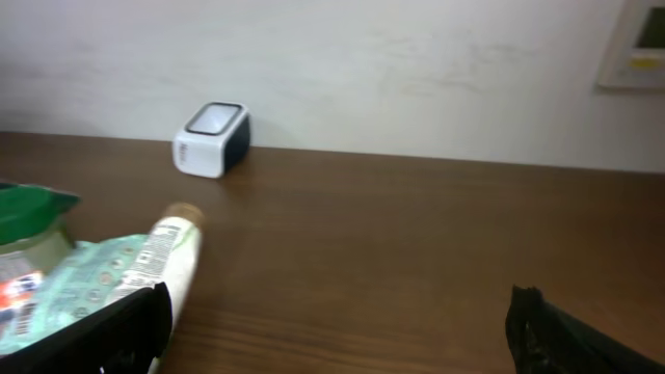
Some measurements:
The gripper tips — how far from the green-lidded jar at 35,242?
Around 343 mm.
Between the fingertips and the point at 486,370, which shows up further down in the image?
The point at 486,370.
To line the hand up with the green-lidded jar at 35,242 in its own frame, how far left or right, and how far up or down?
Left: 271 mm, down: 103 mm.
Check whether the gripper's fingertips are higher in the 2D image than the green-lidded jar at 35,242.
No.
